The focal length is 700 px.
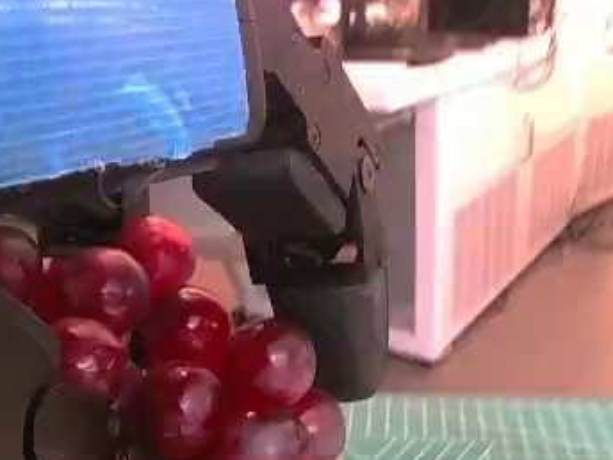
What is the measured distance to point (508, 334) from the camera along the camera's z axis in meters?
2.16

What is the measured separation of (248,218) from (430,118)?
161.0cm

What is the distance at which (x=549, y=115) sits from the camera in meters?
2.44

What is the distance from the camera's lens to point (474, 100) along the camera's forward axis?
1.86 meters

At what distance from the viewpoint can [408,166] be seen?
1769mm

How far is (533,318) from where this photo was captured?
7.415 feet

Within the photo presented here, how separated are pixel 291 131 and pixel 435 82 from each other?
63.38 inches

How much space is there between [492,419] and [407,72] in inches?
54.91

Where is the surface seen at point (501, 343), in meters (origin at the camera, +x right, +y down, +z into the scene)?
(0.577, 0.339, 2.113)

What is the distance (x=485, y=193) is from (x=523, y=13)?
52.4 cm

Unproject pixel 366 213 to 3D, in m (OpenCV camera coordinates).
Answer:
(0.012, -0.003, 0.143)

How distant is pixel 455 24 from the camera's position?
216.9cm

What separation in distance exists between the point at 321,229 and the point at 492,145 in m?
1.99

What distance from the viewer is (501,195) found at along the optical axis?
7.151 feet

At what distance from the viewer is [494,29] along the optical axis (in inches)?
83.96

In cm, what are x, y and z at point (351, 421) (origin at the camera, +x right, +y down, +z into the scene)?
(2.4, 10.4, 37.7)

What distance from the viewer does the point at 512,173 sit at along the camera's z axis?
2222 millimetres

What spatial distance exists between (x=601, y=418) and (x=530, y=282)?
224.0 cm
